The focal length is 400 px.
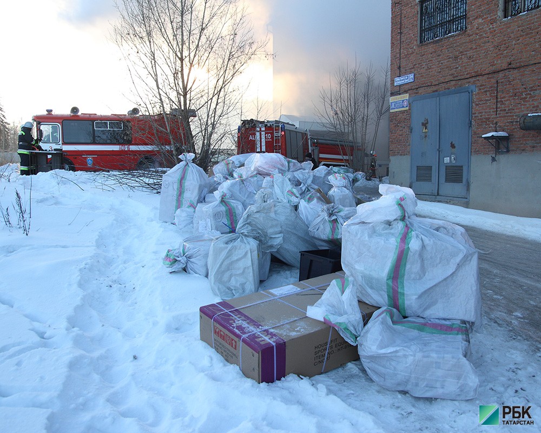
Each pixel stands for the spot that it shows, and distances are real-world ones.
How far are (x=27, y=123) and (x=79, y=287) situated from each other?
1113 centimetres

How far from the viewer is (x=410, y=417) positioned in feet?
6.18

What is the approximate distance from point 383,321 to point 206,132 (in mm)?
7566

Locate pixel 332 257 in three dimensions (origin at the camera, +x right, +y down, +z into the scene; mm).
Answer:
(576, 385, 3729)

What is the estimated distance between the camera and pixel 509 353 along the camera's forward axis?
2455 millimetres

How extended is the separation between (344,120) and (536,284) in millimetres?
12685

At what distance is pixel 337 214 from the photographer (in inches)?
155

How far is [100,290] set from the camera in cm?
346

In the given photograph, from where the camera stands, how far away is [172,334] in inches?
104

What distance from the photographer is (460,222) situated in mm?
7094

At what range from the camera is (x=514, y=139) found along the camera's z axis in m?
7.79

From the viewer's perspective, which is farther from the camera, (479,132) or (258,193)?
(479,132)

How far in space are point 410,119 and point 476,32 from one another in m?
2.34

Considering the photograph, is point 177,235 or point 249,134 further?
point 249,134

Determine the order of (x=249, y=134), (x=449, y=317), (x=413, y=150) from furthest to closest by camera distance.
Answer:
(x=249, y=134)
(x=413, y=150)
(x=449, y=317)

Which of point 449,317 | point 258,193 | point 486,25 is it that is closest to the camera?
point 449,317

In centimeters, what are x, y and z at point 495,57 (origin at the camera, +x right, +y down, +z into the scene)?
(447, -315, 796)

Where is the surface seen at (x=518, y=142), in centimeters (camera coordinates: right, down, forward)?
(477, -143, 771)

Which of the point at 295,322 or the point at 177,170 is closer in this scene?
the point at 295,322

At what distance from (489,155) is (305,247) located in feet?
20.4

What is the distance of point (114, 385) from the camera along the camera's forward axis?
6.99ft

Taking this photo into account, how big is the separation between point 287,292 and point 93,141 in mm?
12698

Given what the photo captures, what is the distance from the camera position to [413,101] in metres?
9.86
